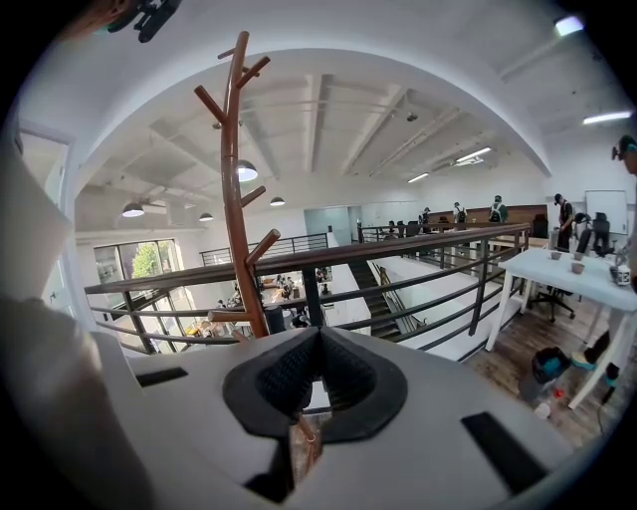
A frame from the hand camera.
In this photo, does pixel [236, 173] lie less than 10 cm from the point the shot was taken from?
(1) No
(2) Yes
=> (1) No
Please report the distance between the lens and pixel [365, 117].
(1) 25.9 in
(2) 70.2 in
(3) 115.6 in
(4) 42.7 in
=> (3) 115.6 in
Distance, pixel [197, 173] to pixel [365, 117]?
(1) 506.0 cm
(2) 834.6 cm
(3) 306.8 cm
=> (1) 506.0 cm
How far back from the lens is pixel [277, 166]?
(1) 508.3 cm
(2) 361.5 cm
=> (1) 508.3 cm
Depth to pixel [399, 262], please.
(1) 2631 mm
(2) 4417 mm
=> (2) 4417 mm
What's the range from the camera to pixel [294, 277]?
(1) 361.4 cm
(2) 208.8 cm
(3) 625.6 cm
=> (3) 625.6 cm
